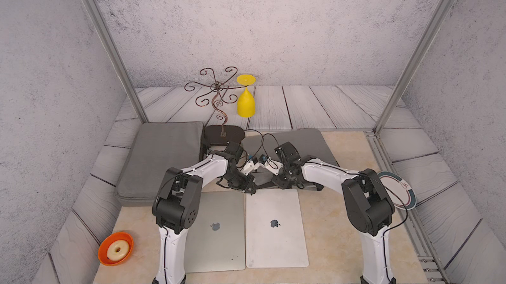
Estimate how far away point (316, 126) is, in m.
1.261
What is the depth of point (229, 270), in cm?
80.4
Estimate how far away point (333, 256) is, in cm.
84.1
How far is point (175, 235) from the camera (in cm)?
57.0
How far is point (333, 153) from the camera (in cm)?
111.2
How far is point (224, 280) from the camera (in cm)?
79.7
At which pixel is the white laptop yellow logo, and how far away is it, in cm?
(275, 236), 87.0 cm
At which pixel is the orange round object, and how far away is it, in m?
(115, 247), 0.822 m
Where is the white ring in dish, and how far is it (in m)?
(114, 255), 0.809 m
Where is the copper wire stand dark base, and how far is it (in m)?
(223, 134), 1.192 m
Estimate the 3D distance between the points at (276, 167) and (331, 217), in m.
0.293
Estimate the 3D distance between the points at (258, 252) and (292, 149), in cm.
37.6
